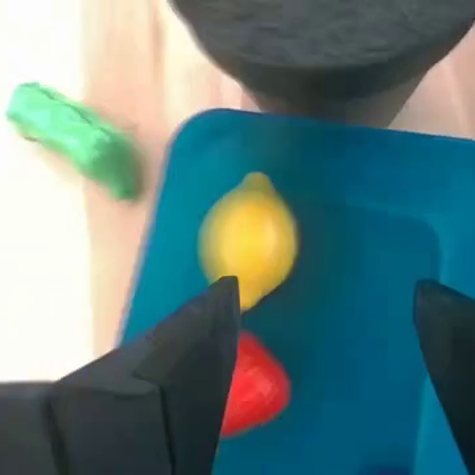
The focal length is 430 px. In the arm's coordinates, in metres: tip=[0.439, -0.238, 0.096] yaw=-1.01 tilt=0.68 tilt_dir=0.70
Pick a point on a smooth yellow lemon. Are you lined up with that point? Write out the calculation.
Smooth yellow lemon: pixel (247, 243)
Spot straight below the gripper: (326, 339)
Error right in the image ≈ -0.032 m
Error up in the image ≈ 0.036 m
Image right, in the arm's axes = (cos(yaw), sin(yaw)) = (cos(-1.01), sin(-1.01)) = (0.532, -0.847)
Image up, in the arm's axes = (-sin(yaw), cos(yaw)) = (0.847, 0.532)
Move = error right × image right + error up × image up = -0.032 × (0.532, -0.847) + 0.036 × (0.847, 0.532) = (0.013, 0.046) m
Target = tip + move = (0.439, -0.238) + (0.013, 0.046) = (0.452, -0.192) m
Distance to move = √(0.013² + 0.046²) = 0.048 m
Lined up (within 0.02 m)? 0.048 ≥ 0.02, so no
